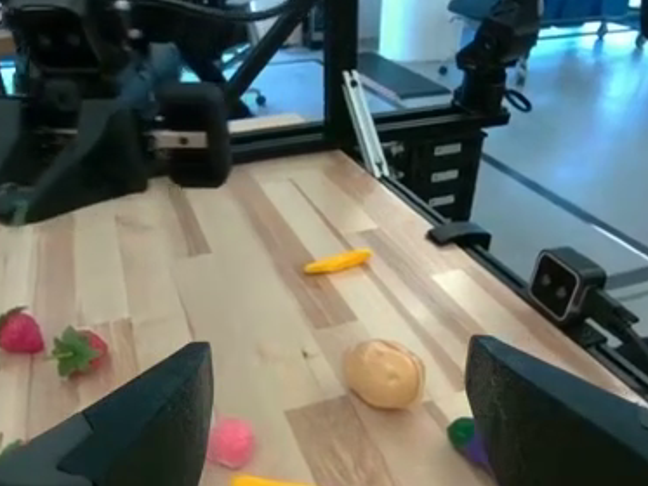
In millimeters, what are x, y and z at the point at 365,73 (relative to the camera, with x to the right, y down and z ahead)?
(339, -1412, 4800)

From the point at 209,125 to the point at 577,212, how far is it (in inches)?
100.66

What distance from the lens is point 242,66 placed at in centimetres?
70.4

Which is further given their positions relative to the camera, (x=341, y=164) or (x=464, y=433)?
(x=341, y=164)

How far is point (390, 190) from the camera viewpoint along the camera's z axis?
69.0cm

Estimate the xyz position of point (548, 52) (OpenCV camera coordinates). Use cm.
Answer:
(203.6, -173.2, 534.2)

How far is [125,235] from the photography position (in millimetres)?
586

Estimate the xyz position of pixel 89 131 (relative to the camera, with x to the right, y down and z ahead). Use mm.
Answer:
(-126, -60, 297)

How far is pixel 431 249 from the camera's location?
1.861ft

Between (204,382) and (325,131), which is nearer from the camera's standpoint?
(204,382)

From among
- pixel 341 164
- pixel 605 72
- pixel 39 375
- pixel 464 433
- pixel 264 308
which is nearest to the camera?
pixel 464 433

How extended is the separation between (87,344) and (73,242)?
0.215 m

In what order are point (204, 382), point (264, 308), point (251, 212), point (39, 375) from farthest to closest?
point (251, 212) → point (264, 308) → point (39, 375) → point (204, 382)

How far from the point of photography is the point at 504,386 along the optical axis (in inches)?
3.62

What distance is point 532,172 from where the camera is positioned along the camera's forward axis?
2.961 m

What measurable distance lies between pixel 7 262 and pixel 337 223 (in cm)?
33.9

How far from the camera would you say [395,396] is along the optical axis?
1.183 ft

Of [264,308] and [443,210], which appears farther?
[443,210]

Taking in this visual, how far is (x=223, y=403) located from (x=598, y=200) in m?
2.672

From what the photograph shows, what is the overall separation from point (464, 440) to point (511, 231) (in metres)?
2.226

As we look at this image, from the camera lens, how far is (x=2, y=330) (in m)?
0.406

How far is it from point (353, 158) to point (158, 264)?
35.1 centimetres

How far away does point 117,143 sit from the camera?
1.014 ft
